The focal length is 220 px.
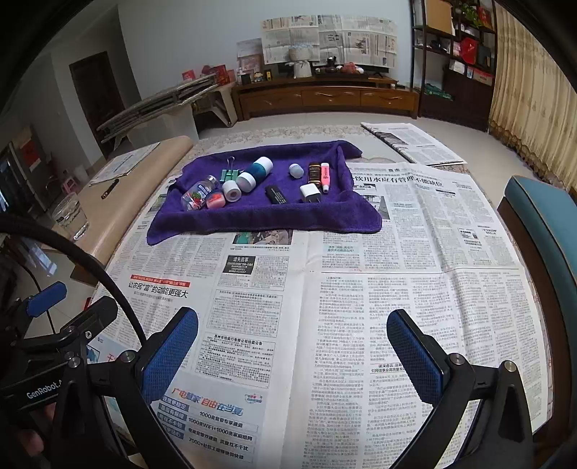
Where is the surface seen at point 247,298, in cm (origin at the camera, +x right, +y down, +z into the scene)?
(-5.5, 6.4, 26.3)

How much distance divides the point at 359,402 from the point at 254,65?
8.738 ft

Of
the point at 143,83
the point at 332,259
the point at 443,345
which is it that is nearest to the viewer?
the point at 443,345

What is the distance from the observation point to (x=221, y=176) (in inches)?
16.84

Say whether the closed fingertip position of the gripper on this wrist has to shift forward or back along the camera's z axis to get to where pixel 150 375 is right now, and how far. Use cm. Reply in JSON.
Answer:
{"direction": "back", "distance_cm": 7.2}

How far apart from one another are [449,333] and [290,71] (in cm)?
230.9

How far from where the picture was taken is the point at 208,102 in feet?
5.766

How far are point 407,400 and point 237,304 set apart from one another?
0.736 ft

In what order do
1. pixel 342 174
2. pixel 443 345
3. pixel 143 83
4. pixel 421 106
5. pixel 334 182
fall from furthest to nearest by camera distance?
pixel 143 83 → pixel 421 106 → pixel 334 182 → pixel 342 174 → pixel 443 345

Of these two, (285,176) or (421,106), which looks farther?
(421,106)

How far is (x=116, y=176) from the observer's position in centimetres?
49.6

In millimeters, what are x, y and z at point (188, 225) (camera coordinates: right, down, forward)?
(-174, -35, 341)

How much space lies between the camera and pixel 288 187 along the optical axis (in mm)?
391

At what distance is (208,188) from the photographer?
388mm

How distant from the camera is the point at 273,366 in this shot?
0.208m

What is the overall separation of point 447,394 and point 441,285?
0.240 m

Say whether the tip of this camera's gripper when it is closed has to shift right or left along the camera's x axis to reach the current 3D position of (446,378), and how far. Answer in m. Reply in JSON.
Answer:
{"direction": "right", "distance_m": 0.052}

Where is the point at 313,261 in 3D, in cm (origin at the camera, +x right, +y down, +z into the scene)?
(2.7, 2.0, 28.8)

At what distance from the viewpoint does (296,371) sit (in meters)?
0.202

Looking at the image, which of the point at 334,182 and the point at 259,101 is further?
the point at 259,101

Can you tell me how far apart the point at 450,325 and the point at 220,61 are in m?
2.823

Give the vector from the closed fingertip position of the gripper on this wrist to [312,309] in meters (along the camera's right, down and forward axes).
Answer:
(0.021, 0.035, 0.116)

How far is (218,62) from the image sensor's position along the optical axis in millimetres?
1752

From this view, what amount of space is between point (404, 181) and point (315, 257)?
24.5cm

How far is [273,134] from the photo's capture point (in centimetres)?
58.3

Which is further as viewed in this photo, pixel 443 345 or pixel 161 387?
pixel 443 345

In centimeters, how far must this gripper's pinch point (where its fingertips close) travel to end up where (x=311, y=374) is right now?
11.7
